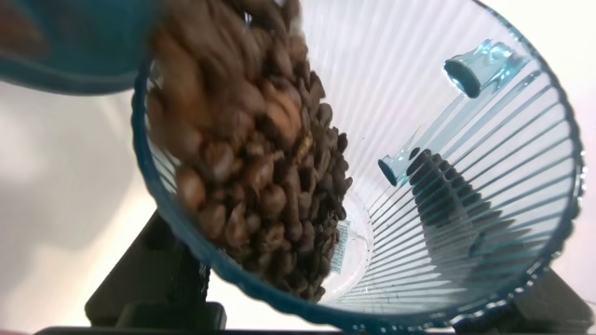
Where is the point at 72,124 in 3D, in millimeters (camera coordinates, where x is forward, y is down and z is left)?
(170, -27, 127)

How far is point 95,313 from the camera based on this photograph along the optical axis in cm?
6.3

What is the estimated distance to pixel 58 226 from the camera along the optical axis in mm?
181

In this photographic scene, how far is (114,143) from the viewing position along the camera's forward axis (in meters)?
0.21

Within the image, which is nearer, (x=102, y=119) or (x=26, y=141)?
(x=26, y=141)

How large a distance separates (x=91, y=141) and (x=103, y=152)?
0.02 meters

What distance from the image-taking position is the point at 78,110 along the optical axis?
17.2 cm

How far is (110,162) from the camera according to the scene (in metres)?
0.21

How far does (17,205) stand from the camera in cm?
15.0

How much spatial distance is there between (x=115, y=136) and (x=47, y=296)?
4.32 inches

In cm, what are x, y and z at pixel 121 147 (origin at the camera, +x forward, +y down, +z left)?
(22.0, -1.7, 12.8)

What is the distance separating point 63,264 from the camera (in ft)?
0.64

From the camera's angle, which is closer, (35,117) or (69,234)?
(35,117)

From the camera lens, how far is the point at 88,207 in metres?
0.20

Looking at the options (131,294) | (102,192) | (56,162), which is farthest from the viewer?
(102,192)

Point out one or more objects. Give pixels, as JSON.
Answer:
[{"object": "cup", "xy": [467, 140]}]

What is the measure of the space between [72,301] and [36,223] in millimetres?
83

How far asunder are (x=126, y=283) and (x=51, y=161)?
0.447ft
